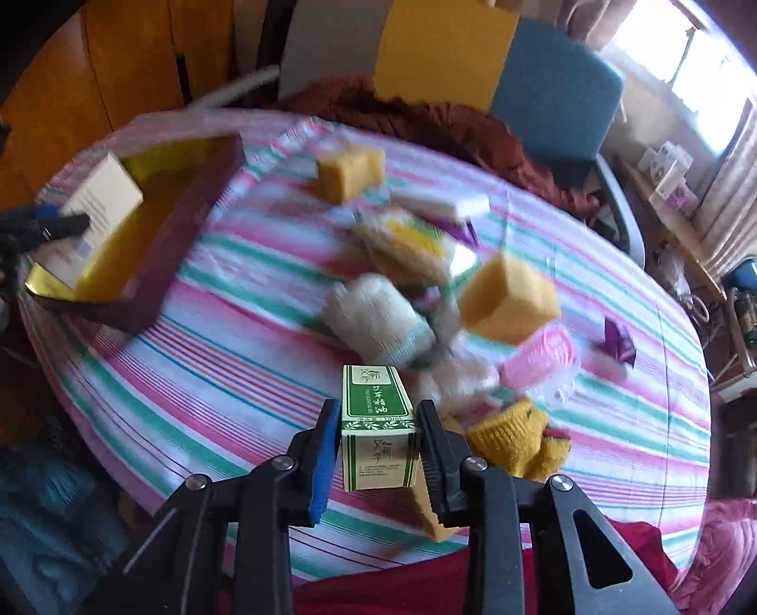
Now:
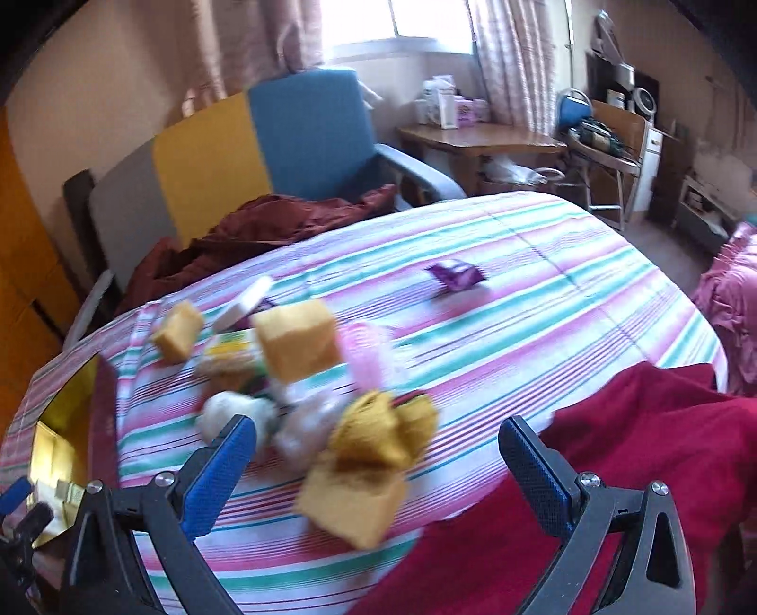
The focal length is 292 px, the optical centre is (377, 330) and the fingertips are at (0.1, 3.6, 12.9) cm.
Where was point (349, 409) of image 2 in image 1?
[513, 409]
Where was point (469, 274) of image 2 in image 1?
[629, 353]
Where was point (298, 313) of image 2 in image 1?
[540, 288]
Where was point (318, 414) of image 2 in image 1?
[477, 384]
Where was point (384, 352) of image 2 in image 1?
[563, 374]
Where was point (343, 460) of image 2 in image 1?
[469, 445]
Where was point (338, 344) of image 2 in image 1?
[535, 333]
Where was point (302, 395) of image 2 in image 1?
[461, 345]
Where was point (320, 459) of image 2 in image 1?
[446, 425]
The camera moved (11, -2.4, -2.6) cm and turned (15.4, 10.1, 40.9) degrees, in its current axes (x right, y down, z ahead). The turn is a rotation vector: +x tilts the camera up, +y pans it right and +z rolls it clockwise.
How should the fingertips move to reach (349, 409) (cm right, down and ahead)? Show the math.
Same point in image 1: (513, 409)
Lens distortion: too large to triangulate
Depth ~ 20.3 cm
Right of the camera ~ -1.9 cm
Down from the camera ~ 5.7 cm
From the fingertips = (right, down, depth) - fingertips = (-1.9, 5.7, 20.3) - (0.1, 3.6, 12.9) = (-2.0, 2.1, 7.4) cm
Between the fingers? no
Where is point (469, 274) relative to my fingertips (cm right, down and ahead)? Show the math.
Same point in image 1: (629, 353)
Lens distortion: too large to triangulate
Depth ~ 32.2 cm
Right of the camera ~ 10.7 cm
Down from the camera ~ -6.6 cm
From the fingertips = (right, down, depth) - fingertips = (10.7, -6.6, 32.2) - (0.1, 3.6, 12.9) = (10.6, -10.2, 19.3) cm
Between the fingers? no
